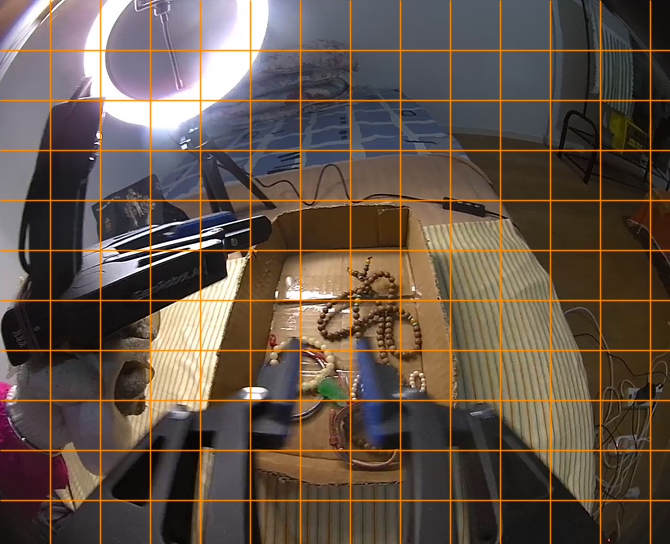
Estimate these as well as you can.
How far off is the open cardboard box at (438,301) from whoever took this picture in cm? 19.2
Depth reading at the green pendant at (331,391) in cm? 20.5
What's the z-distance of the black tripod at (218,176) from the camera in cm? 32.1
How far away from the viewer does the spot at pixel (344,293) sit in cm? 26.6
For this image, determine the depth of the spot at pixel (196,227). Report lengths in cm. 16.3
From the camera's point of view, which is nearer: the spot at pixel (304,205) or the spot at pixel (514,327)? spot at pixel (514,327)
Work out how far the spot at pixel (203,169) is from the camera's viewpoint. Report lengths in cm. 31.2
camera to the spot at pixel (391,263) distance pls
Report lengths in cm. 29.4
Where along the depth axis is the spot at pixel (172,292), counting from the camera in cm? 9.1
